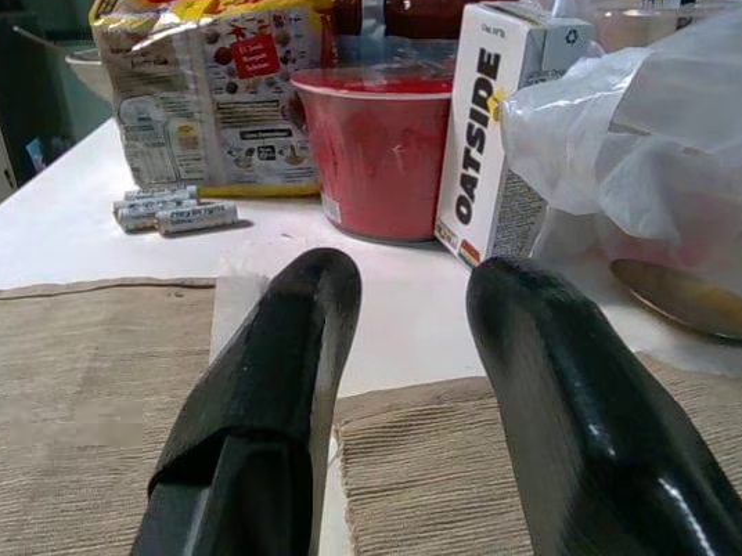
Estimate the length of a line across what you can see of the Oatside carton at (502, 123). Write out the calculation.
Real span: about 12.1 cm
Opposite edges: (467, 261), (532, 10)
Apparent span = sqrt((532 - 467)^2 + (261 - 10)^2) = 259 px
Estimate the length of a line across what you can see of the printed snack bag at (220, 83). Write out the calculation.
Real span: about 15.1 cm
Opposite edges: (117, 111), (332, 55)
Apparent span = sqrt((332 - 117)^2 + (111 - 55)^2) = 222 px
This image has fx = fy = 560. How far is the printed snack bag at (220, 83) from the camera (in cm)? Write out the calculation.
Depth = focal length * real span / apparent span = 560 * 15.1 / 222 = 38.1 cm
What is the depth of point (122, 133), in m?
0.38
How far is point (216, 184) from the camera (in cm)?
38.9
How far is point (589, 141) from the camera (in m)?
0.18
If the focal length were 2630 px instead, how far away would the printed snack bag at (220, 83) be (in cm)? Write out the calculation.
Depth = focal length * real span / apparent span = 2630 * 15.1 / 222 = 178.9 cm
